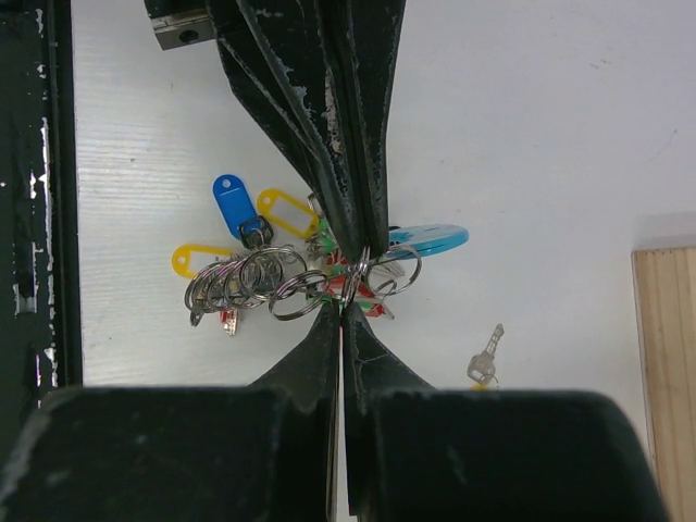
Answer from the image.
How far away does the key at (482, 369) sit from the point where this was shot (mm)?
353 mm

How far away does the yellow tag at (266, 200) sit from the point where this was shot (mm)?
304 mm

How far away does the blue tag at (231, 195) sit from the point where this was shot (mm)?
295 mm

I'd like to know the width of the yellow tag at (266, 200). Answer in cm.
2.2 cm

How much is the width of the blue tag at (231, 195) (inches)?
0.9 in

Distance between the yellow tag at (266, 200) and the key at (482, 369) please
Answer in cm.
22.2 cm

